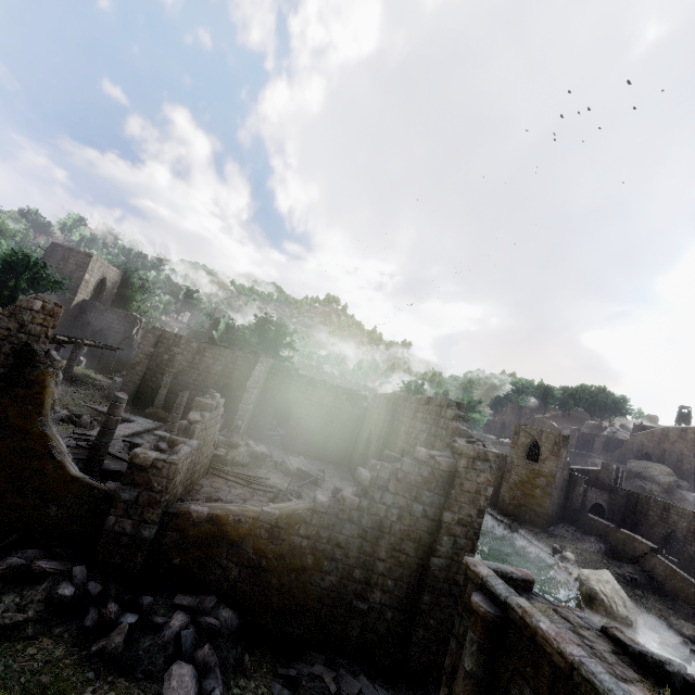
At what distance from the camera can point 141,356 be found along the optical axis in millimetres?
28938

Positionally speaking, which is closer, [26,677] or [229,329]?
[26,677]

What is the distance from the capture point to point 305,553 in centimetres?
1081

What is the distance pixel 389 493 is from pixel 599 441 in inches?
3235

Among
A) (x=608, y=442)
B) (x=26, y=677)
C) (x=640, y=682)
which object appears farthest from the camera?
(x=608, y=442)

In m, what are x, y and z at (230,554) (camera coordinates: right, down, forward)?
(-3.52, 6.24, 10.48)

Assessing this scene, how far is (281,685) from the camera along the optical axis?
30.1 ft

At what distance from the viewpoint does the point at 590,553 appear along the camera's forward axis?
35.3m

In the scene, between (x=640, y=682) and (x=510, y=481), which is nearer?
(x=640, y=682)

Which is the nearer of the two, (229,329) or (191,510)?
(191,510)

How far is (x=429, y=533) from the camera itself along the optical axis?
11320mm

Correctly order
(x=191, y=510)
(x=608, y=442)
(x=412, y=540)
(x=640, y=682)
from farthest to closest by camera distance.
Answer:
1. (x=608, y=442)
2. (x=412, y=540)
3. (x=191, y=510)
4. (x=640, y=682)

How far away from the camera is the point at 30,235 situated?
57.6m

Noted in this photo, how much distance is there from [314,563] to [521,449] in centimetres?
4223

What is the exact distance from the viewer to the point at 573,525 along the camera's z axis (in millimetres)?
41469

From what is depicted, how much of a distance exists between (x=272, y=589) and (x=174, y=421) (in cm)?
1240

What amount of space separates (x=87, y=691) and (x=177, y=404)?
14035 millimetres

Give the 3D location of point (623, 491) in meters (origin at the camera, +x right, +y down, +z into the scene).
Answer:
(35.02, 18.23, 44.03)

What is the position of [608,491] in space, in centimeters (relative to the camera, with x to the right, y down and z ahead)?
(3417, 1883, 4547)

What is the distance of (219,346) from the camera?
3084 cm

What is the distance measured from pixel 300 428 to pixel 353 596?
787 inches

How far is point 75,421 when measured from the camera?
19.3 meters

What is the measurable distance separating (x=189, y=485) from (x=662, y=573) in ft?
133
